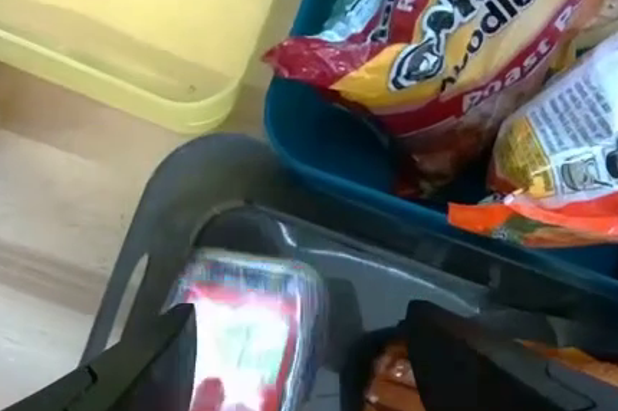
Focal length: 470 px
Right or left: which direction should I push the dark grey bin near (187, 174) to close its gap with the photo's centre line? Answer: Right.
With x increasing rightward, is the step dx from the dark grey bin near (187, 174) to the image centre positive? Answer: Yes.
Trimming the picture from its right side, which would disappear sooner: the orange packet near (394, 410) or the red-and-silver food packet near (239, 358)? Answer: The orange packet.
After a 180-degree roll of the camera about its lens axis, is the orange packet near (394, 410) pictured to the left or right of the red-and-silver food packet near (239, 358)? Answer: Left.
